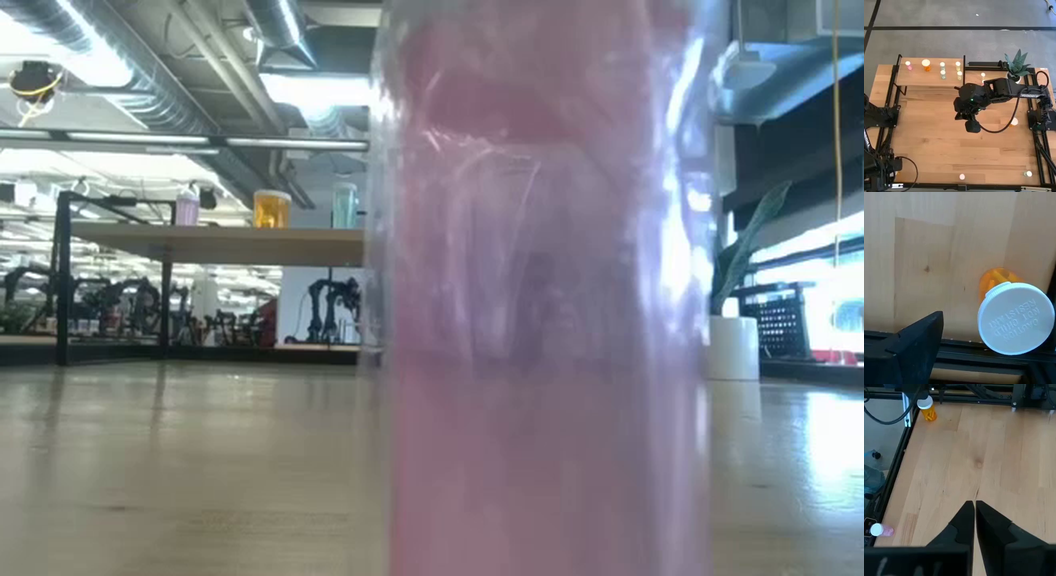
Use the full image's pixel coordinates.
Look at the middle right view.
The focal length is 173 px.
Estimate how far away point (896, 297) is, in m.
0.162
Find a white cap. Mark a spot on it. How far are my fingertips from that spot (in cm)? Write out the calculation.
Where the fingertips would meet: pixel (995, 319), depth ≈ 11.0 cm
White cap: pixel (1017, 318), depth ≈ 9.3 cm
Forward = object depth - fingertip depth = 9.3 - 11.0 = -1.7 cm
Right of the fingertips ≈ 1.0 cm
Down from the fingertips ≈ -0.3 cm
Straight-line distance = sqrt(forward^2 + right^2 + down^2) = sqrt((-1.7)^2 + 1.0^2 + (-0.3)^2) = 2.0 cm
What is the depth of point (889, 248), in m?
0.147
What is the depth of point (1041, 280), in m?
0.167
